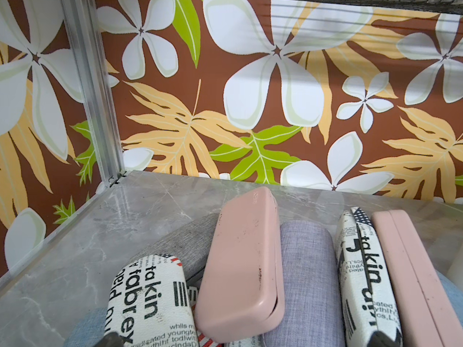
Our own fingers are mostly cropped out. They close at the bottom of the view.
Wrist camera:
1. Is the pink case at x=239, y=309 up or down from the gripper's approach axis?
down
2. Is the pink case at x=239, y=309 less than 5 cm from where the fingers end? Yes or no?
No
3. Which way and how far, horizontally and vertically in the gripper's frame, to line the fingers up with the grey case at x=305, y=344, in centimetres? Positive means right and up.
(4.4, -7.3)
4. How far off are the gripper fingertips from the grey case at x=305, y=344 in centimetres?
10.0
